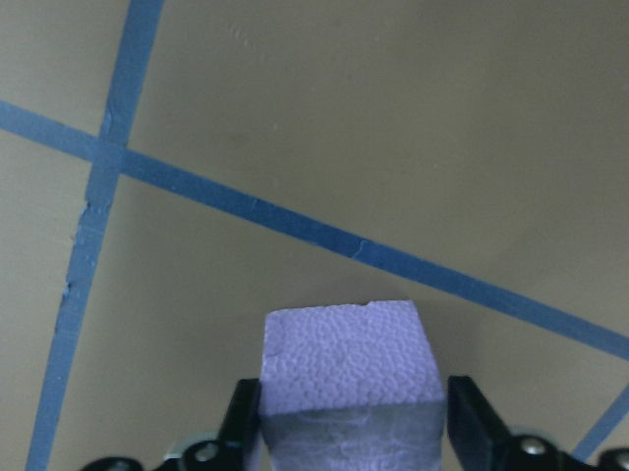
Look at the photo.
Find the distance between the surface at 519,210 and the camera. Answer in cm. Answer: about 17.1 centimeters
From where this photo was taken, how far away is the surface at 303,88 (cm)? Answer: about 15.5 centimeters
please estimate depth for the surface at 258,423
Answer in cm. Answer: about 13.7 centimeters
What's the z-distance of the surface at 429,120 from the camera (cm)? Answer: about 15.9 centimeters
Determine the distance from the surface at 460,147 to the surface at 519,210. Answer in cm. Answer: about 3.5 centimeters
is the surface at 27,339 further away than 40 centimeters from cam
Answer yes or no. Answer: no
